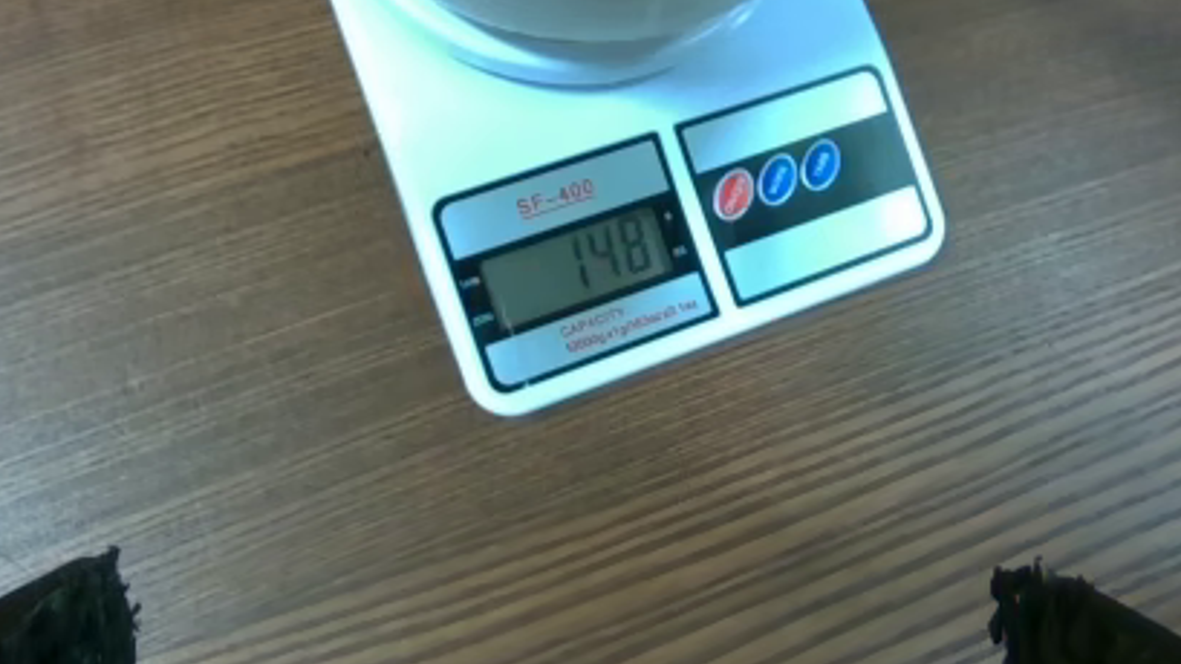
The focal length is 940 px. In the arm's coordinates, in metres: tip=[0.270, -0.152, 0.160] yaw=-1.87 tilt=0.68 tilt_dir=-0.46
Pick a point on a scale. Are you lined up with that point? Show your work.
Scale: at (818, 238)
Going straight down, the gripper lands at: (501, 535)
Error right in the image: about 0.090 m
Error up in the image: about 0.086 m
Image right, in the arm's axes = (cos(yaw), sin(yaw)) = (cos(-1.87), sin(-1.87)) = (-0.295, -0.956)
Image up, in the arm's axes = (-sin(yaw), cos(yaw)) = (0.956, -0.295)
Move = error right * image right + error up * image up = 0.090 * (-0.295, -0.956) + 0.086 * (0.956, -0.295) = (0.056, -0.111) m
New position = tip + move = (0.270, -0.152) + (0.056, -0.111) = (0.326, -0.263) m
Length of the move = sqrt(0.056^2 + (-0.111)^2) = 0.124 m
Lined up (within 0.02 m)? 0.124 >= 0.02, so no
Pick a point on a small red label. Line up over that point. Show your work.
Small red label: at (552, 200)
Going straight down, the gripper lands at: (501, 535)
Error right in the image: about 0.011 m
Error up in the image: about 0.091 m
Image right, in the arm's axes = (cos(yaw), sin(yaw)) = (cos(-1.87), sin(-1.87)) = (-0.295, -0.956)
Image up, in the arm's axes = (-sin(yaw), cos(yaw)) = (0.956, -0.295)
Move = error right * image right + error up * image up = 0.011 * (-0.295, -0.956) + 0.091 * (0.956, -0.295) = (0.084, -0.037) m
New position = tip + move = (0.270, -0.152) + (0.084, -0.037) = (0.354, -0.189) m
Length of the move = sqrt(0.084^2 + (-0.037)^2) = 0.092 m
Lined up before the move (within 0.02 m)? 0.092 >= 0.02, so no
